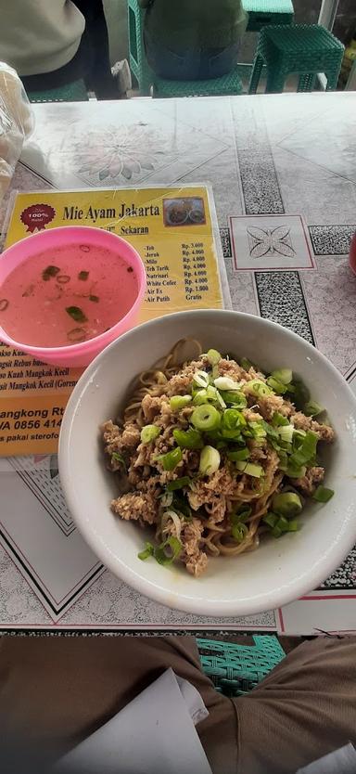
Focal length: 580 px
Operator: Is the breadth of the green plastic stool @ column 297, row 57 smaller than 18 cm?
Robot: No.
